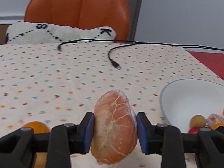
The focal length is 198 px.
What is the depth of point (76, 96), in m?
0.320
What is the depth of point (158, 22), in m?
1.558
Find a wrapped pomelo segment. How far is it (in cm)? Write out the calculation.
Position in the image: (114, 130)
Edge pixels: (94, 125), (137, 129)
Span in pixels = √((137 - 94)² + (129 - 125)²) = 43 px
Real span ≈ 2.9 cm
Distance from the camera = focal length · real span / span in pixels = 198 · 2.9 / 43 = 13.4 cm
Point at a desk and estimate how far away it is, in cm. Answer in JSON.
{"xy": [12, 78], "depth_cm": 32.8}
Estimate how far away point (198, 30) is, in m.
1.160
